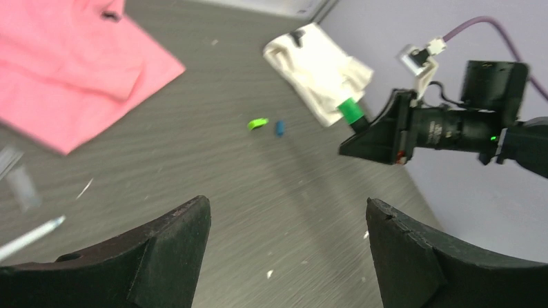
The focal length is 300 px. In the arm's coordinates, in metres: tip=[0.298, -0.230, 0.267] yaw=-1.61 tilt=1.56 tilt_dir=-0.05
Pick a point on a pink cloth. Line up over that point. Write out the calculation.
Pink cloth: at (84, 65)
Spot straight below the gripper: (157, 307)
Error right in the picture ~ -0.166 m
Error up in the picture ~ 0.243 m
Picture right, in the arm's axes = (cos(yaw), sin(yaw)) = (cos(-1.61), sin(-1.61)) = (-0.039, -0.999)
Picture up, in the arm's axes = (-sin(yaw), cos(yaw)) = (0.999, -0.039)
Move = error right * picture right + error up * picture up = -0.166 * (-0.039, -0.999) + 0.243 * (0.999, -0.039) = (0.249, 0.156) m
Goal = tip + move = (0.298, -0.230) + (0.249, 0.156) = (0.547, -0.074) m
Length of the move = sqrt(0.249**2 + 0.156**2) = 0.294 m
Already lined up (within 0.02 m)? 0.294 >= 0.02, so no
